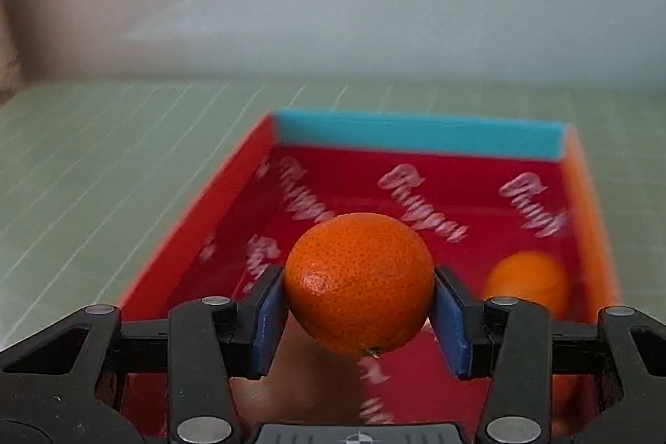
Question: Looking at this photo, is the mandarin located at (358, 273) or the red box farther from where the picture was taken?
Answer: The red box

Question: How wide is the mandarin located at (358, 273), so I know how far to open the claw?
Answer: 3.6 cm

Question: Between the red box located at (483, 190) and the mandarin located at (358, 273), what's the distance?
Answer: 18.5 cm

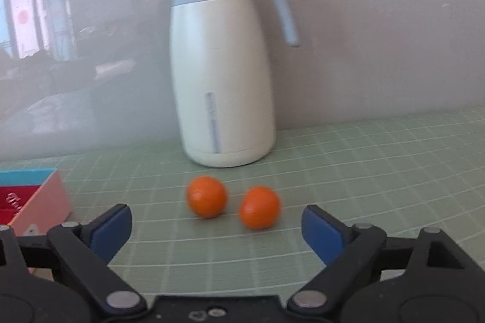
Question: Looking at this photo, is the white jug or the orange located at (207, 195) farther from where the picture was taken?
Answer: The white jug

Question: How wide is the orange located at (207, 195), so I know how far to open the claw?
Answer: 4.0 cm

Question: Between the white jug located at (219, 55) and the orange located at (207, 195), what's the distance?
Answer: 16.2 cm

